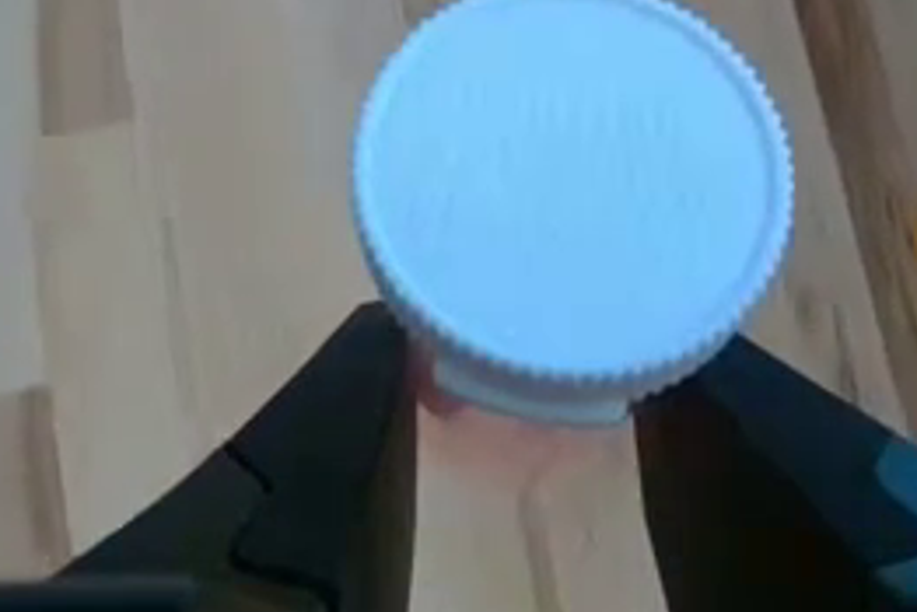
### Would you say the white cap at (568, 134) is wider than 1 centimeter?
Yes

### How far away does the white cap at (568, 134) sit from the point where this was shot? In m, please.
About 0.071 meters

